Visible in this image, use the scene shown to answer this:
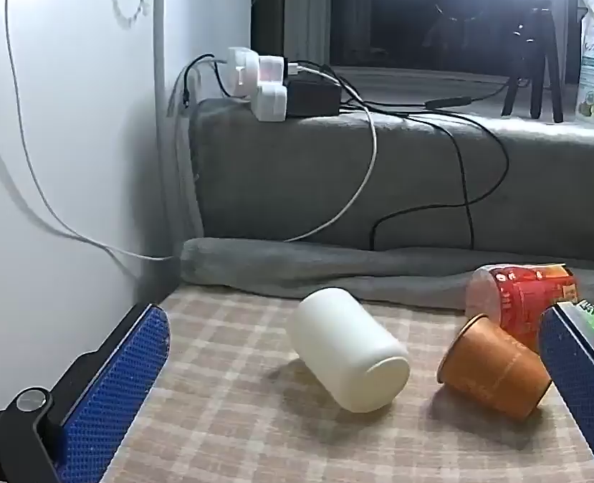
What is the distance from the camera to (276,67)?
18.66 inches

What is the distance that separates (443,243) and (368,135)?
152mm

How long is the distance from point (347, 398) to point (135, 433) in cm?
17.1

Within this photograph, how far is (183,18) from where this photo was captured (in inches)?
20.72

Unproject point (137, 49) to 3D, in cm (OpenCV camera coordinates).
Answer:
(-19.6, -21.9, 46.3)

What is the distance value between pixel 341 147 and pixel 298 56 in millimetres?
761

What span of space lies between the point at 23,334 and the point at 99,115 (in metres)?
0.24

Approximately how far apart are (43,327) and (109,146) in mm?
207

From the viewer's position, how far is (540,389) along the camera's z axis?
285 millimetres

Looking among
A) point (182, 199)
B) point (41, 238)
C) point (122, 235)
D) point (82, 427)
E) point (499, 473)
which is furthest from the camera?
point (182, 199)

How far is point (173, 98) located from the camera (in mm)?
534

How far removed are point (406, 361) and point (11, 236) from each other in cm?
34.7

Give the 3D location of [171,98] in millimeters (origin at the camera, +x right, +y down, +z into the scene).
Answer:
(-166, -179, 534)

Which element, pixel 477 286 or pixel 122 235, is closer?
pixel 477 286

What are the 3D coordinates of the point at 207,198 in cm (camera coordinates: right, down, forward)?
(-11.4, -5.3, 55.1)

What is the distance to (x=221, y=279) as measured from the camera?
1.676 ft

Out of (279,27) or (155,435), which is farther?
(279,27)

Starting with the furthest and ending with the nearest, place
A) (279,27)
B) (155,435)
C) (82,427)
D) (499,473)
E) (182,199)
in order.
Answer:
(279,27)
(182,199)
(155,435)
(499,473)
(82,427)

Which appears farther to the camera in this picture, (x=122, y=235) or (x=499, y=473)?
(x=122, y=235)

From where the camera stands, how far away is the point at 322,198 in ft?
1.67

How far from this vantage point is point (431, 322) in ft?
1.46

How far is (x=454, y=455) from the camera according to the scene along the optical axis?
289 mm

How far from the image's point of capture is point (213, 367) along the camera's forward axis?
0.40 metres
